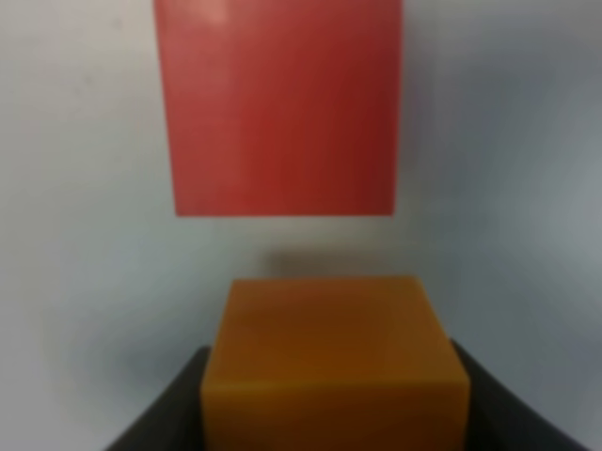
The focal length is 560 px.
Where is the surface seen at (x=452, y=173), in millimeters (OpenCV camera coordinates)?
(40, -14, 147)

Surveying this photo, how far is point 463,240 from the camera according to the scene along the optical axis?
0.501 feet

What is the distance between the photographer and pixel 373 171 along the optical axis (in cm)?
10.3

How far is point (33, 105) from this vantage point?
5.29 inches

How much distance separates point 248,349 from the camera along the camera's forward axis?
10.4cm

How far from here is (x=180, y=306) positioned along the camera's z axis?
0.154m

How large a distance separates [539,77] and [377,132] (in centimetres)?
6.2

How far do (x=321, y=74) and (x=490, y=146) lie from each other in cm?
6.6

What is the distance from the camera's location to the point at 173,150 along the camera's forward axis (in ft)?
0.331

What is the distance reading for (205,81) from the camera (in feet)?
0.317

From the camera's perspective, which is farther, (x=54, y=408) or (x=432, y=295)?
(x=432, y=295)

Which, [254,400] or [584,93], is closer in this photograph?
[254,400]

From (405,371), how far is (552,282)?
0.259ft

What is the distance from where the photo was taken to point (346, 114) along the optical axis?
0.099 m

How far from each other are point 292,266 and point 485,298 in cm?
5.5

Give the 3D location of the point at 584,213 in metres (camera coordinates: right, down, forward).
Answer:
(0.075, -0.004, 0.151)

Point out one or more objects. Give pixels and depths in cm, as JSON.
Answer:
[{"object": "orange cube", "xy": [329, 361], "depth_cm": 10.1}]

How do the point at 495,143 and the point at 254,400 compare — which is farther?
the point at 495,143
